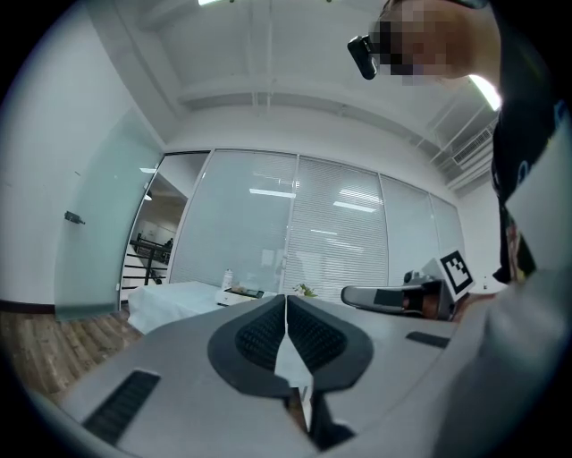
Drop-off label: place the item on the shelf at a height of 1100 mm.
From this vantage point, how far off is the point at x=239, y=292? Round it.
=> Approximately 0.7 meters.
Depth of point x=284, y=182 from the viewer? Round it.
=> Depth: 1.4 meters.
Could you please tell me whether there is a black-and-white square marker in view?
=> Yes, there is one on the right side.
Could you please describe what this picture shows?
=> A wide-angle view from a gripper shows its dark jaws in a bright room with glass partitions, a covered table, and a person leaning in at the right.
Let me check the distance from the point at x=239, y=292 to point x=298, y=205. Round it.
=> They're about 1.0 meters apart.
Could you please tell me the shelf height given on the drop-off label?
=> 1100 mm
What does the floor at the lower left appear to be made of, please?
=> Wood or wood-look planks
